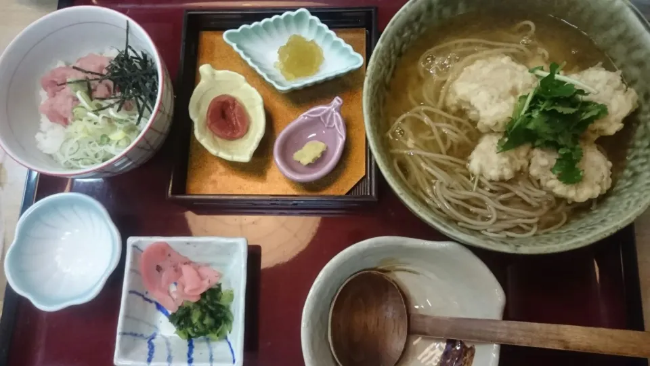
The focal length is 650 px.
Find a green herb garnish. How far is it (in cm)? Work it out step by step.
Pixel: (554, 120)
Opposite edges: (553, 62), (560, 180)
Span in pixels = √((560 − 553)² + (180 − 62)²) = 118 px
Actual span ≈ 7.2 cm
Distance from the camera = focal length × actual span / span in pixels = 650 × 7.2 / 118 = 39.7 cm
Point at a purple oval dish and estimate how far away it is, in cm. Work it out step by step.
Pixel: (307, 132)
Opposite edges: (284, 175), (342, 101)
Span in pixels = √((342 − 284)² + (175 − 101)²) = 94 px
Actual span ≈ 6.9 cm
Distance from the camera = focal length × actual span / span in pixels = 650 × 6.9 / 94 = 47.7 cm
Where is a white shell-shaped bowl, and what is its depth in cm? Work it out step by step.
Pixel: (277, 36)
Opposite edges: (223, 37), (363, 59)
Span in pixels = √((363 − 223)² + (59 − 37)²) = 142 px
Actual span ≈ 10.6 cm
Distance from the camera = focal length × actual span / span in pixels = 650 × 10.6 / 142 = 48.5 cm
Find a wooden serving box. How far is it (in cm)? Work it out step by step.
Pixel: (267, 182)
Opposite edges: (248, 11), (283, 213)
Span in pixels = √((283 − 248)² + (213 − 11)²) = 205 px
Actual span ≈ 15.0 cm
Distance from the camera = focal length × actual span / span in pixels = 650 × 15.0 / 205 = 47.6 cm
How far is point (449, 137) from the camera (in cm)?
44.4
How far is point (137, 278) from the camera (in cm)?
45.0
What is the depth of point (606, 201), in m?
0.411
